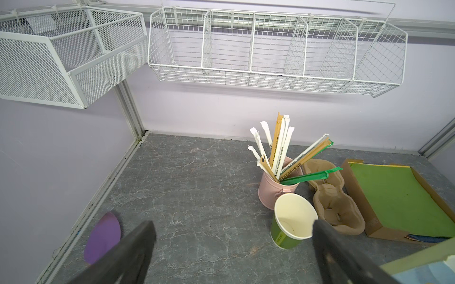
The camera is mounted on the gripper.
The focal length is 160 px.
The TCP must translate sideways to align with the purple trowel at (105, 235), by 29.6 centimetres to the left.
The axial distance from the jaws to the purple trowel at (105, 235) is 18.7 centimetres.
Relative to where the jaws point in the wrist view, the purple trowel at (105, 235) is 27.2 centimetres down.
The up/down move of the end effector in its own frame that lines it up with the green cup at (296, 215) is 23.4 centimetres down.
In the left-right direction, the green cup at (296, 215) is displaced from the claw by 16.1 centimetres to the right.
